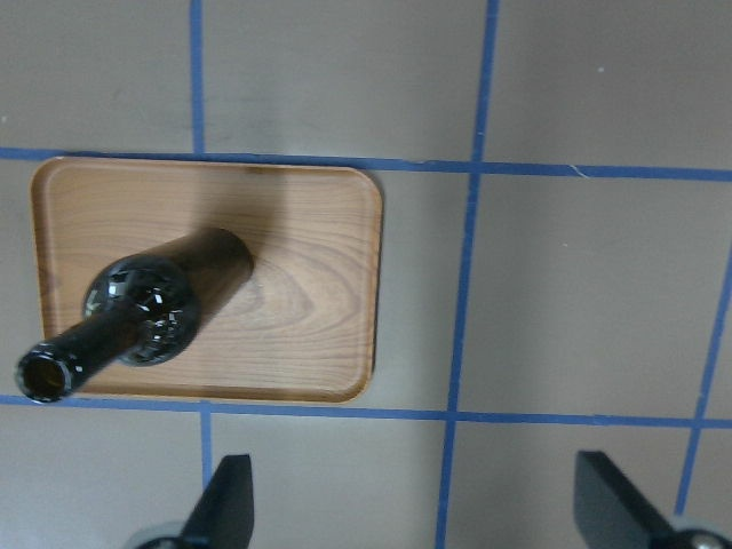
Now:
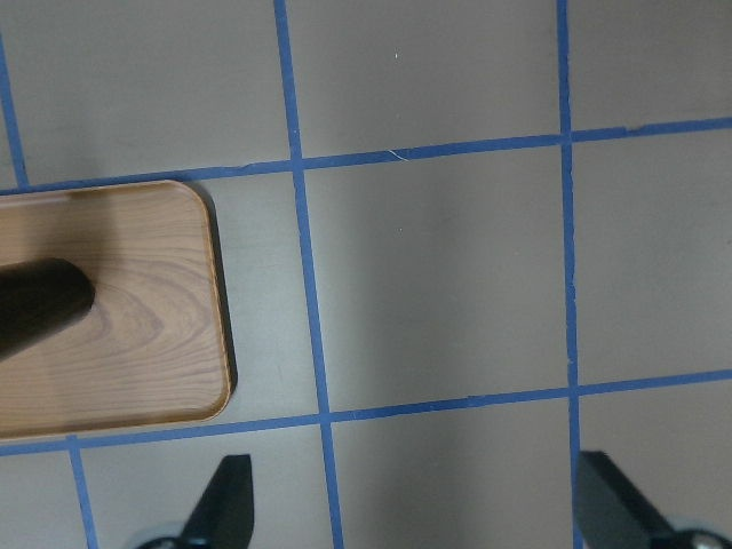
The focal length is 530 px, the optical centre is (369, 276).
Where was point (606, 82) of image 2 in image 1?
out of view
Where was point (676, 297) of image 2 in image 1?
out of view
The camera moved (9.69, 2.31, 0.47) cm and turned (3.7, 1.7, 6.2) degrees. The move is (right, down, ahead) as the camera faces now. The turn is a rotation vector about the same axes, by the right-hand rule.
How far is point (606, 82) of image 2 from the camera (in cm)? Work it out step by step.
Match in image 1: out of view, so can't triangulate
Depth ≈ 47.5 cm
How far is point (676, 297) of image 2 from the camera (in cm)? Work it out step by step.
Match in image 1: out of view, so can't triangulate
Depth ≈ 50.8 cm
